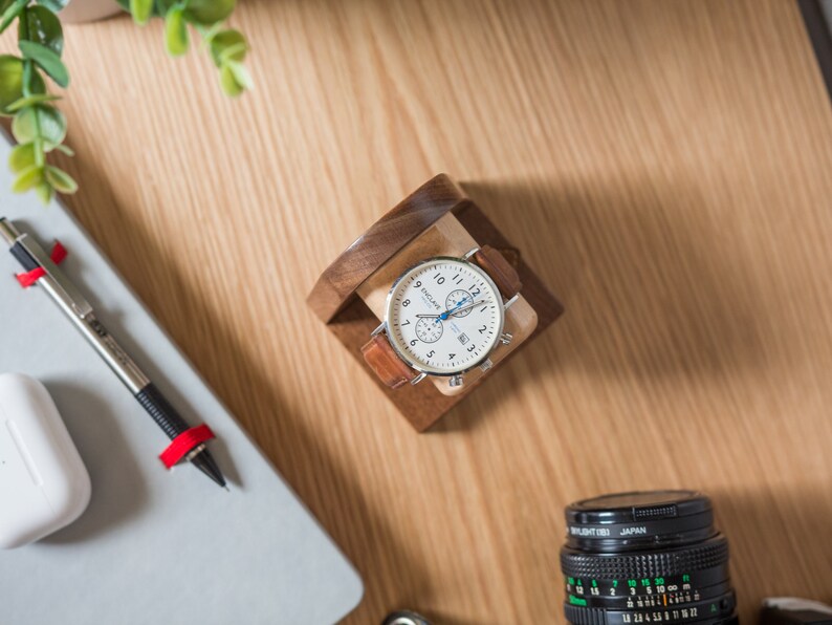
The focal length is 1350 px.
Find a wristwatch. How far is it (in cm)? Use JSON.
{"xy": [443, 319], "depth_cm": 49.4}
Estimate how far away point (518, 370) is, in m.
0.554
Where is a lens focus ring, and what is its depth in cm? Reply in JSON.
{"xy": [644, 561], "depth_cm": 48.9}
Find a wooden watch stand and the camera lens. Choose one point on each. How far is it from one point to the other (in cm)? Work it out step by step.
Wooden watch stand: at (403, 250), depth ~ 49.3 cm
Camera lens: at (647, 560), depth ~ 48.9 cm
Gap in the image plane ~ 14.3 cm
Depth gap = 49.3 - 48.9 = 0.4 cm
Total distance = sqrt(gap in the image plane**2 + depth gap**2) = sqrt(14.3**2 + 0.4**2) = 14.3 cm
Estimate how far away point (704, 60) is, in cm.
55.6
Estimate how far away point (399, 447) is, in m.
0.548
